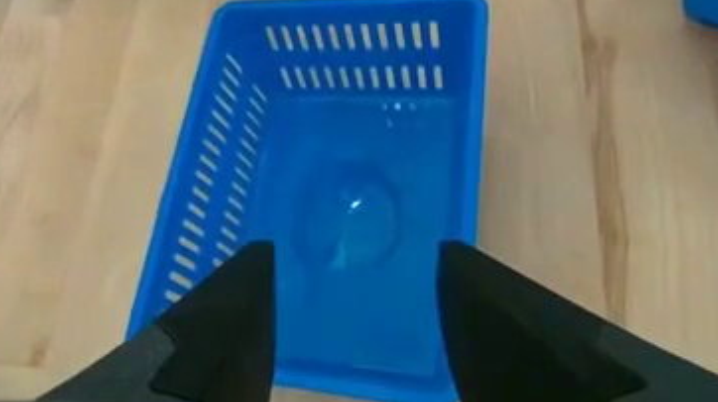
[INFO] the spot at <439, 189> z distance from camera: 11 inches
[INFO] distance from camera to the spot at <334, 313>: 10 inches
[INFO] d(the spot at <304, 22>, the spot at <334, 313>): 5 inches
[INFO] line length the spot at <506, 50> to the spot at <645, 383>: 10 inches
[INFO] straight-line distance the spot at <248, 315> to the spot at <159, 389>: 1 inch
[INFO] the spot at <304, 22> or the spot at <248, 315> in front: the spot at <248, 315>
